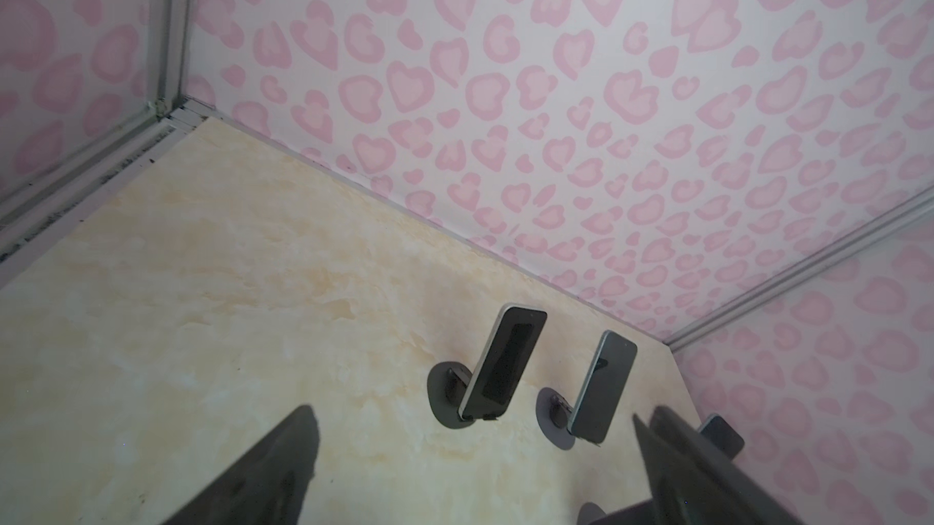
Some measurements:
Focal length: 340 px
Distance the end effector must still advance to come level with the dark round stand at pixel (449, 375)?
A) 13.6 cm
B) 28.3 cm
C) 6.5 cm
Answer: B
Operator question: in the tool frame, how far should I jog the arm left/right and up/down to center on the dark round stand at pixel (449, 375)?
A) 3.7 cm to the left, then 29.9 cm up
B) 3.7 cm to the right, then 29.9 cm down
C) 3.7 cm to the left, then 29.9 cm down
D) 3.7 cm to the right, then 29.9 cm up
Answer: C
